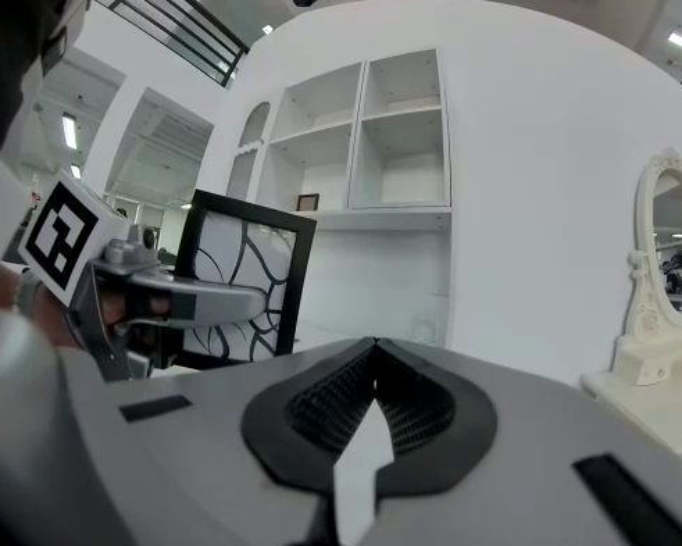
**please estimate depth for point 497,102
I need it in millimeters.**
501

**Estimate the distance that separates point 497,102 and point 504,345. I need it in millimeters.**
918

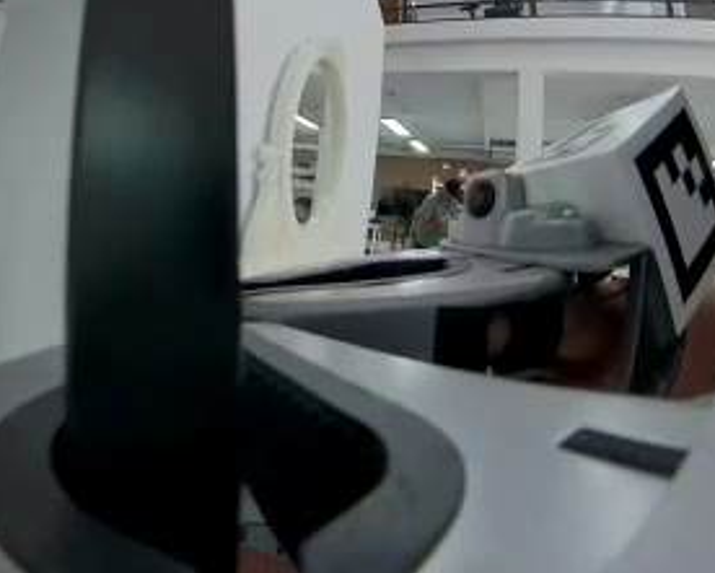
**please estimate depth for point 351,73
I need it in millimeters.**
1457

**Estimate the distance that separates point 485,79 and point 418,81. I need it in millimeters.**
753

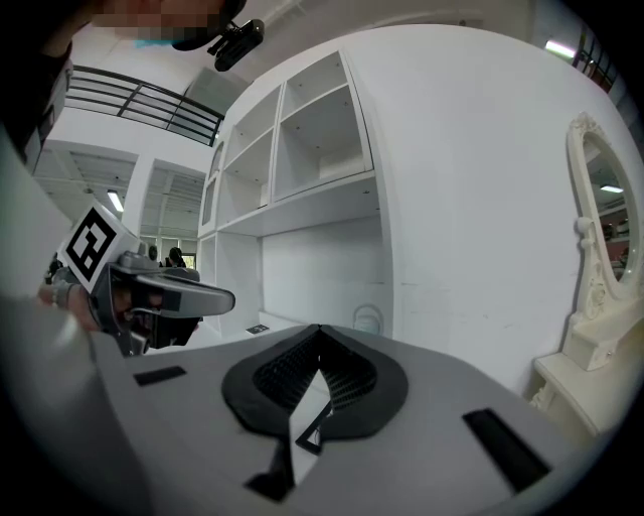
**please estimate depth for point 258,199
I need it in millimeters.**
808

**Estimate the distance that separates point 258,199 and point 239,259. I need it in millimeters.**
361

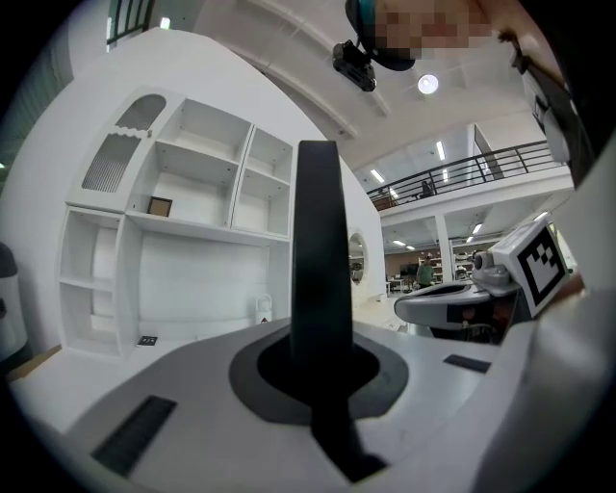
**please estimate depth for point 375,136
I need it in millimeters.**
3774

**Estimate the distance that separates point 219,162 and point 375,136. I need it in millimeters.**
5188

